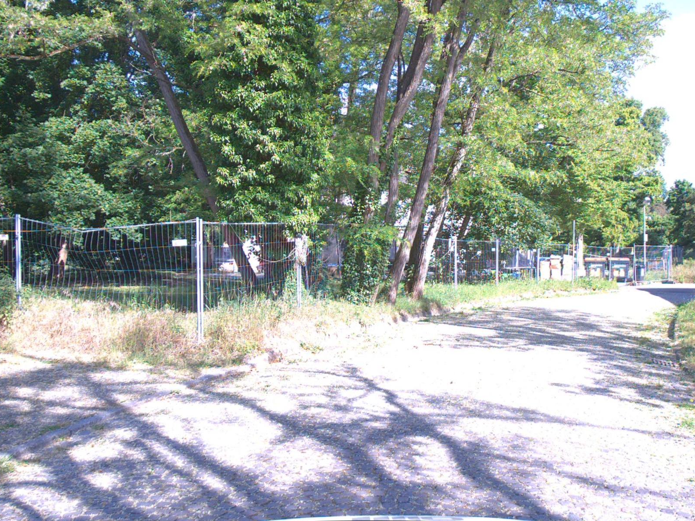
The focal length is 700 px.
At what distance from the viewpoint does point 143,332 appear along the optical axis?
1080 centimetres

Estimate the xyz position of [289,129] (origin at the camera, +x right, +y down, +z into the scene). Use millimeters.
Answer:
(-1174, -2535, 14295)

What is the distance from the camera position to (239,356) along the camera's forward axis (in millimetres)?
10308

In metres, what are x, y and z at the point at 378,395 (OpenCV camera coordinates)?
(0.35, 1.44, 7.88)

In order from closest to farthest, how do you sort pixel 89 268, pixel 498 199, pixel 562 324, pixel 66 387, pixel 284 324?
pixel 66 387
pixel 284 324
pixel 562 324
pixel 498 199
pixel 89 268

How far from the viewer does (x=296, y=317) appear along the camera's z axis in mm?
13226

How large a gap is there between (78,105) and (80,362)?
1001 inches

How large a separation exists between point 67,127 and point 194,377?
2344 cm

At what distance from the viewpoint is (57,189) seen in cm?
2806

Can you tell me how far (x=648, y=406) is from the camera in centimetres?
742

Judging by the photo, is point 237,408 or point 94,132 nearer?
point 237,408

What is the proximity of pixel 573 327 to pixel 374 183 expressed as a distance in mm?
5279

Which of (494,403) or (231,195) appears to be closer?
(494,403)

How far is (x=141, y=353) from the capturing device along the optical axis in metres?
10.6

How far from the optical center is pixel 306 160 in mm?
13448

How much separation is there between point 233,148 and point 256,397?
6.45 metres

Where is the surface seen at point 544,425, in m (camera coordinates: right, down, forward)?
(1.87, 1.49, 6.59)

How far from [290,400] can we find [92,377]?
297cm

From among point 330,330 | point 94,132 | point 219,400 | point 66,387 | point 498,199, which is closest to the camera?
point 219,400

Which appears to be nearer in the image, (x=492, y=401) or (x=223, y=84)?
(x=492, y=401)

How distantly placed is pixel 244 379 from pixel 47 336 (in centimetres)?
417

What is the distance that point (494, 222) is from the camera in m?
27.1

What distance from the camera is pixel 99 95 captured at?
1179 inches
